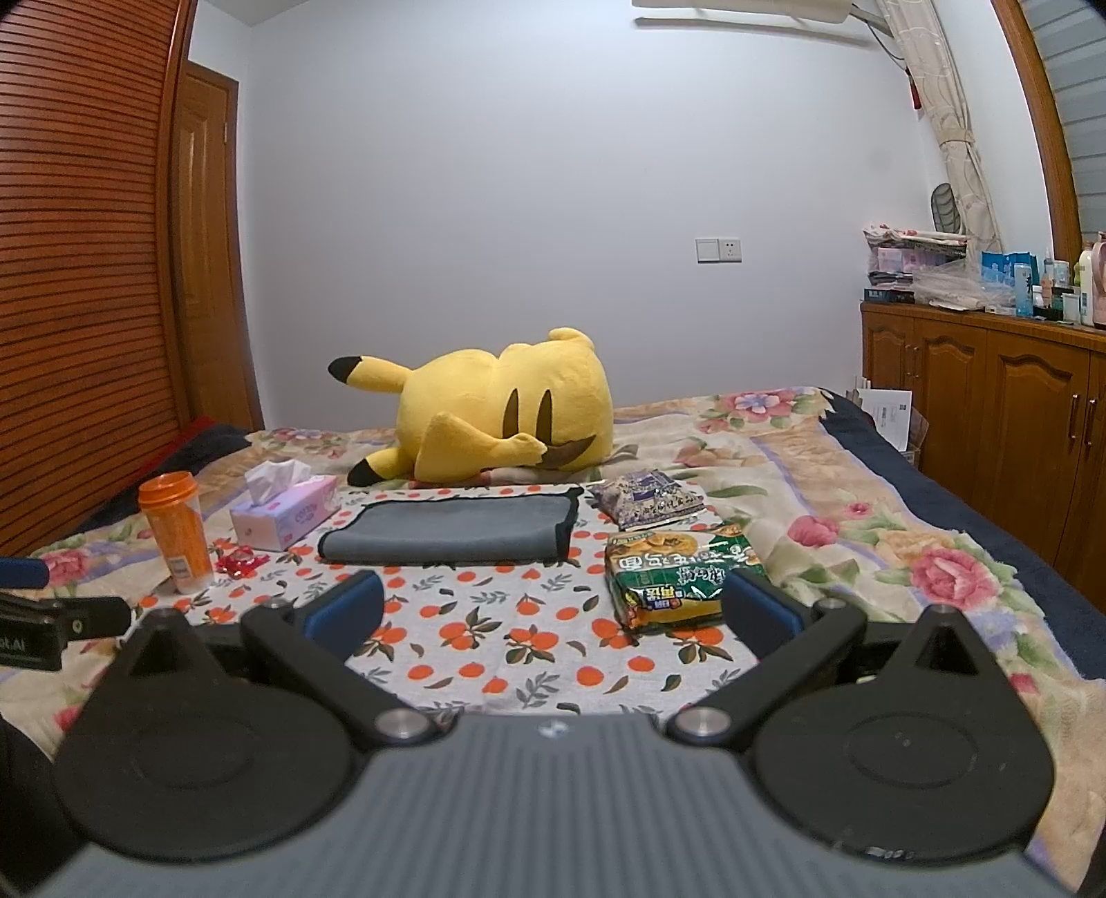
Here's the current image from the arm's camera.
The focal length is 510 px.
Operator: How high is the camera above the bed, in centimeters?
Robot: It's 26.6 centimeters up.
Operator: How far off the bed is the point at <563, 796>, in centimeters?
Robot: Its height is 21.9 centimeters.
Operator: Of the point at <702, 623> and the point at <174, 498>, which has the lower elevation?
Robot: It's the point at <702, 623>.
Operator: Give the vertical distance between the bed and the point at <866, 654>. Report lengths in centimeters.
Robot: Its height is 20.8 centimeters.
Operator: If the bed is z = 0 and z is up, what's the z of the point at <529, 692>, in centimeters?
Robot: Its height is 0.0 centimeters.
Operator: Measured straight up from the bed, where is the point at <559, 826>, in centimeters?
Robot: It's 22.0 centimeters up.
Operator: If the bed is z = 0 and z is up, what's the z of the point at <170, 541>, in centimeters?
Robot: Its height is 6.0 centimeters.
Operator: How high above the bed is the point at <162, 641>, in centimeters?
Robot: It's 22.1 centimeters up.
